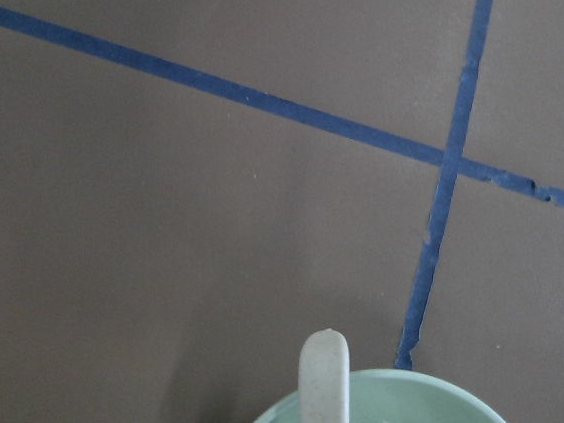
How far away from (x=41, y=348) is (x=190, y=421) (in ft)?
0.247

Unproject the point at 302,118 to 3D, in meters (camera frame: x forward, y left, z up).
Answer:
(0.245, -0.011, 0.049)

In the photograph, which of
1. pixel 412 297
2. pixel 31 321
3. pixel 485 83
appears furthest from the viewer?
pixel 485 83

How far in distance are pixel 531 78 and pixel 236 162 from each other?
0.175m

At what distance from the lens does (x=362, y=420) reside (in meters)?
0.214

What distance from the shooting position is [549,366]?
0.773ft

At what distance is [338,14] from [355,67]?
0.105 ft

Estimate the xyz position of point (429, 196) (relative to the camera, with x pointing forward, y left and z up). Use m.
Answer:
(0.245, -0.078, 0.008)

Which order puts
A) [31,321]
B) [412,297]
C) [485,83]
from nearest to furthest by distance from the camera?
[31,321] < [412,297] < [485,83]

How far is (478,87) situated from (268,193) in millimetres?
134

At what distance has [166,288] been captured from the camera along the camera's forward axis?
223 millimetres

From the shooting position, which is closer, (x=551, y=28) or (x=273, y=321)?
(x=273, y=321)

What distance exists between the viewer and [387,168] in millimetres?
245

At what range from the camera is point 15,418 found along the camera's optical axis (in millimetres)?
206

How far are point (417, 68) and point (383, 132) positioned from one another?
4.3cm

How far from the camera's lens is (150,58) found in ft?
0.793

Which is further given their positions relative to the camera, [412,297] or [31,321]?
[412,297]

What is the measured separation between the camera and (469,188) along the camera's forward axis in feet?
0.814

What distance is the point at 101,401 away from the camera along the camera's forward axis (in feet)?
0.692

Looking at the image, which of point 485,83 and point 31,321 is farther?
point 485,83

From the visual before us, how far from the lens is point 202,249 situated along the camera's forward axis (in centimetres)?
22.7

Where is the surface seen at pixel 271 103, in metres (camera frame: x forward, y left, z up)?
(0.245, 0.005, 0.056)

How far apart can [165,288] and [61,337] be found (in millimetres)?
51
